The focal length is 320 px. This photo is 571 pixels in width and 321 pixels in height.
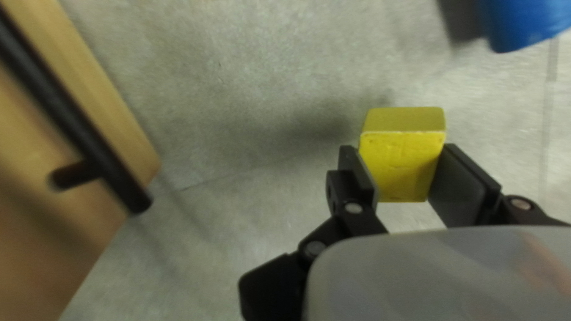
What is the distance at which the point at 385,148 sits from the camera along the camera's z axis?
141 millimetres

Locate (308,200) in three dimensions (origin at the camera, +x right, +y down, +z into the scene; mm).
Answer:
(18, 27, 233)

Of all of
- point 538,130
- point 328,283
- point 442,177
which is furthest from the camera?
point 538,130

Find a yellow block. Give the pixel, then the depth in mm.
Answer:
(402, 163), 145 mm

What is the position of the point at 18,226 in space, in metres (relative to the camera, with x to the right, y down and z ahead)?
(-0.102, 0.024, 0.123)

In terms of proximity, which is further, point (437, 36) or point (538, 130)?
point (538, 130)

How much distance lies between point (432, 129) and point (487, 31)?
0.05 meters

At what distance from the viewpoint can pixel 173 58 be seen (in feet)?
0.59

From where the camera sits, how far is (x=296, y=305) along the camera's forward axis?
90mm

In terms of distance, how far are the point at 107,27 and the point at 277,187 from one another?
140 mm

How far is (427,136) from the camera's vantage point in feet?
0.45

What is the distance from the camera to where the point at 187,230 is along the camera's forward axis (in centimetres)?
25.9

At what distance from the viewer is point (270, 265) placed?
0.10 meters

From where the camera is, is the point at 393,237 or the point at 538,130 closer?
the point at 393,237

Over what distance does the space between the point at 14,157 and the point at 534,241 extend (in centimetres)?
17.5

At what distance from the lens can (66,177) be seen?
136 mm

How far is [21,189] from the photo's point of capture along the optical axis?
0.414 feet

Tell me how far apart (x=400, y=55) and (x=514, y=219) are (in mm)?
102
